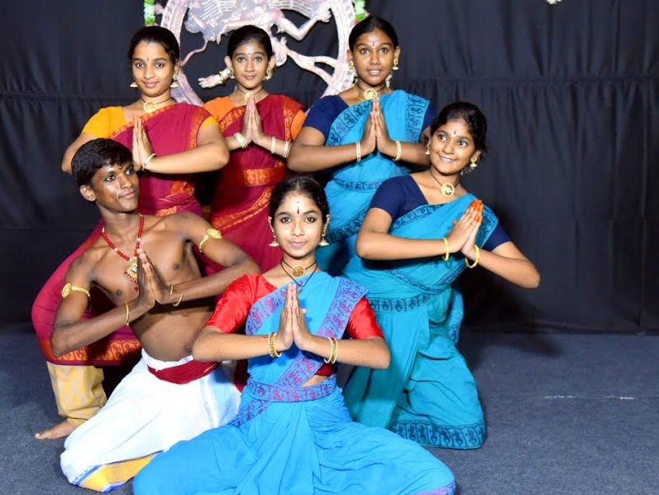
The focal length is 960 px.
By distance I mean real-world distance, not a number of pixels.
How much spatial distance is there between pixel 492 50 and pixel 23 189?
8.55 ft

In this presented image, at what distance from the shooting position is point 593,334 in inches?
207

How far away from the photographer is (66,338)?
313 cm

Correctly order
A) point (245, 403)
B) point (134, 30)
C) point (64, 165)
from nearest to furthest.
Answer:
point (245, 403)
point (64, 165)
point (134, 30)

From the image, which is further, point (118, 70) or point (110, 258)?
point (118, 70)

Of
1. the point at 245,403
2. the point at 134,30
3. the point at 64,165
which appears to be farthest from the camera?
the point at 134,30

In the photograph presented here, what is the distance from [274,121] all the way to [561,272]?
2093 mm

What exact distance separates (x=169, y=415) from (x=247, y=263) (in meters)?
0.59

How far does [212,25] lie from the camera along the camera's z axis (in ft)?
15.9

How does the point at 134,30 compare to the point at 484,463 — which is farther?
the point at 134,30

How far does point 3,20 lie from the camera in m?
4.98

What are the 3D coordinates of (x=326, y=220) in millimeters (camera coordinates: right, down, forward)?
(-11, -84, 3007)

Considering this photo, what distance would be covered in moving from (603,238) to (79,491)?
3259 mm

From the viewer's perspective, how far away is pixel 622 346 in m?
5.02

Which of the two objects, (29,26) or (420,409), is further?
(29,26)

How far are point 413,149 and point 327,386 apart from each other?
3.38ft

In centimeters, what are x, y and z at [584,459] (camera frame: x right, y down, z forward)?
(89, 74, 345)

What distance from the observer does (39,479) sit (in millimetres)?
3207

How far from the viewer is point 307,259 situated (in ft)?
9.85

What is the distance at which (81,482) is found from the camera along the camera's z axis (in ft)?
10.3

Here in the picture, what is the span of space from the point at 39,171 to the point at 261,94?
1694mm

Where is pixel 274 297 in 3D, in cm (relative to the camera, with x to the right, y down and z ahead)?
(-17, 16, 298)

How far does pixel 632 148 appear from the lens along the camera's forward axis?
521 cm
